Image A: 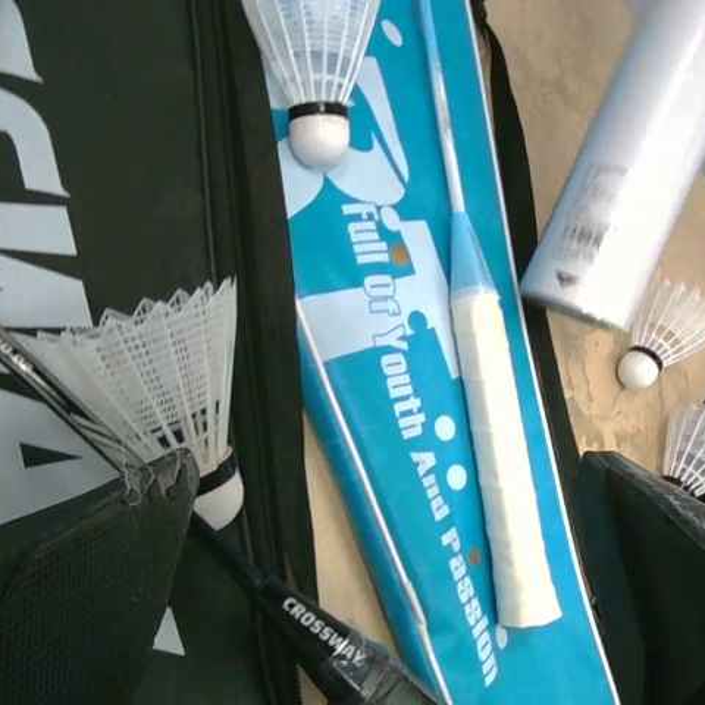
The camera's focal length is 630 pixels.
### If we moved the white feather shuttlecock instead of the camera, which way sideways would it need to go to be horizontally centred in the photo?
left

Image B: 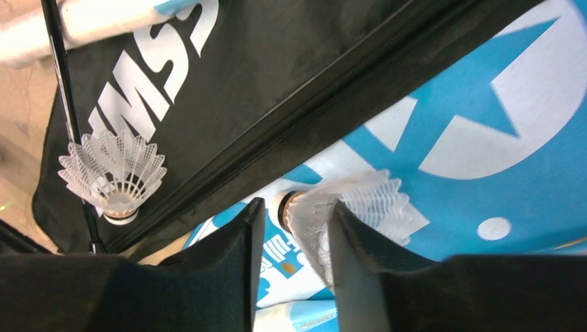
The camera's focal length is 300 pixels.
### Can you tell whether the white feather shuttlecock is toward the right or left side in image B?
left

